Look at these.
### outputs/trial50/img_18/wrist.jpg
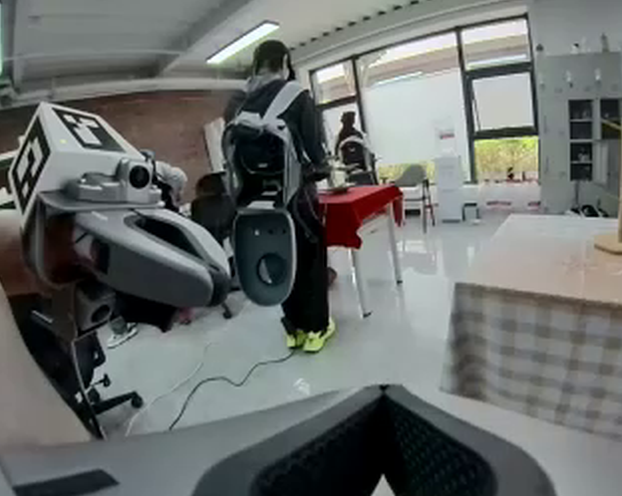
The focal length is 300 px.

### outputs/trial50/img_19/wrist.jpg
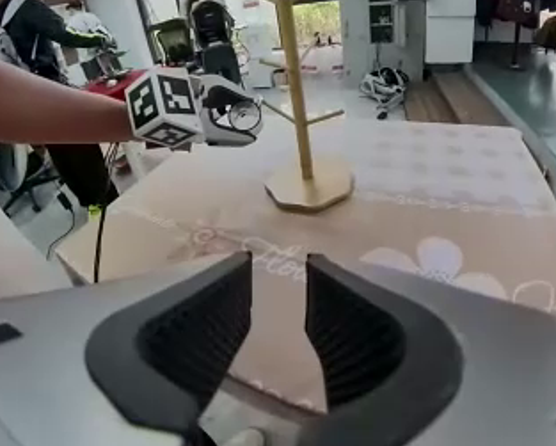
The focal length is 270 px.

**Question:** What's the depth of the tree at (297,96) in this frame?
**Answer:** That's 37 centimeters.

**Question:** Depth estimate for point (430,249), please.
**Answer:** The camera is 34 centimeters from point (430,249).

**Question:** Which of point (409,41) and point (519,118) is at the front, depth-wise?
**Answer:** Should be point (519,118).

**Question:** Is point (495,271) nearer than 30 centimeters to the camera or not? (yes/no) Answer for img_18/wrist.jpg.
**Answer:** no

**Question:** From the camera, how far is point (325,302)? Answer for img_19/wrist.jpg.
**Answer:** The depth is 10 centimeters.

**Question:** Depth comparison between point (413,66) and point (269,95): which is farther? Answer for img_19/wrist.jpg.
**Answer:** Farther: point (269,95)

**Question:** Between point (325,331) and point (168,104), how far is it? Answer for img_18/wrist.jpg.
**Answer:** It's about 403 centimeters.

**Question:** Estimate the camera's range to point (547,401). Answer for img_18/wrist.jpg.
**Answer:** Roughly 53 centimeters.

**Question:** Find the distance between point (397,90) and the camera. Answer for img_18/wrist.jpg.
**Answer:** 383 centimeters or so.

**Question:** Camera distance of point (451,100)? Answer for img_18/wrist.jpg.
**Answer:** That's 342 centimeters.

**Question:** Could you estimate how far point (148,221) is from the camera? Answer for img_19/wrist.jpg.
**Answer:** 49 centimeters from the camera.

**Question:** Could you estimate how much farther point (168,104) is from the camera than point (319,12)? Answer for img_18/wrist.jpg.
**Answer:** 90 centimeters, approximately.

